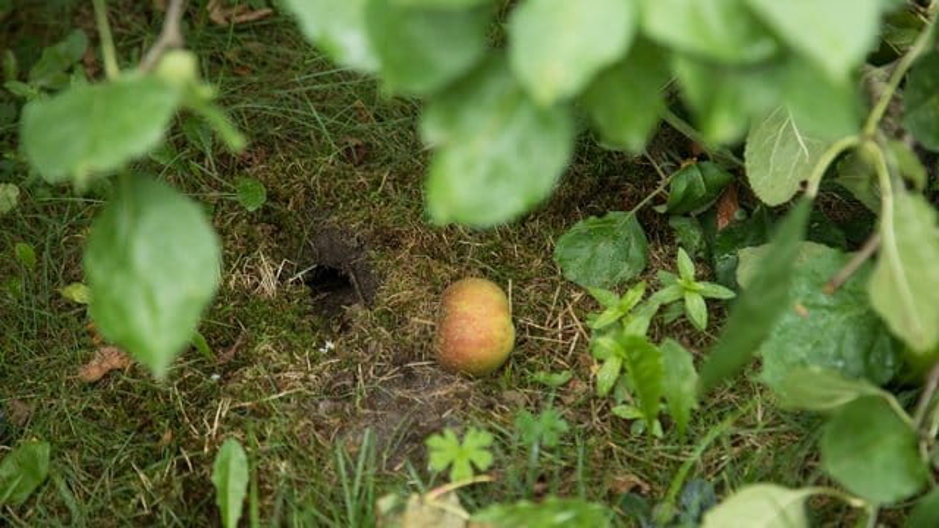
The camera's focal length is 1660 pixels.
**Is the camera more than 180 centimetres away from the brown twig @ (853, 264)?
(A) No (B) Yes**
A

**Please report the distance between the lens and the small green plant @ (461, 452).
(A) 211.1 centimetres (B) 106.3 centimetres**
B

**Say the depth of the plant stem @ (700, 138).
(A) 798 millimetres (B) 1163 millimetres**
B

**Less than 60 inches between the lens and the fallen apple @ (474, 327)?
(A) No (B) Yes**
B

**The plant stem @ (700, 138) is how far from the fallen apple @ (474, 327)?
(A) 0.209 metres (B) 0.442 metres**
A

